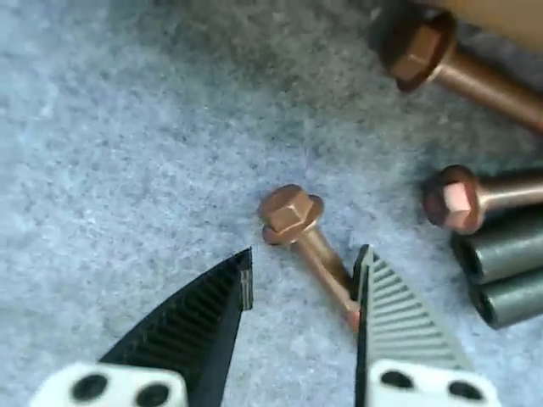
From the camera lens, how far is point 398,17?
100mm

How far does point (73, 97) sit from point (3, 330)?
85 mm

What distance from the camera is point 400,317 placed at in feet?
0.307

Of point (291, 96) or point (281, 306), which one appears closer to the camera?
point (291, 96)

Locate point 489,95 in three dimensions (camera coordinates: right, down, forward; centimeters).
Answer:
(5.6, -2.8, 9.9)

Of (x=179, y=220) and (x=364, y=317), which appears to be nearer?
(x=364, y=317)

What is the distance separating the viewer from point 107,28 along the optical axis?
9.8 centimetres

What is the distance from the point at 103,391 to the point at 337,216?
3.03 inches

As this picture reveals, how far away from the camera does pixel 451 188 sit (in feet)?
0.342

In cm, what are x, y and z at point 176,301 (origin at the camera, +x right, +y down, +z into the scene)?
(-2.5, 2.6, 10.1)

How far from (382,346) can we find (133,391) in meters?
0.052

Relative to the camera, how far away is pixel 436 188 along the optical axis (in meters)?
0.108

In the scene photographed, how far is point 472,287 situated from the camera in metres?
0.126

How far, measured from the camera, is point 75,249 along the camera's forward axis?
120mm

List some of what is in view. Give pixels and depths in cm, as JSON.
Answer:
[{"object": "loose copper bolt", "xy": [299, 225], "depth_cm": 10.6}]

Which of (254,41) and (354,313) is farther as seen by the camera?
(354,313)

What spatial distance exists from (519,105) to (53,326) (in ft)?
0.514

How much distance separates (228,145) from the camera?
0.361ft
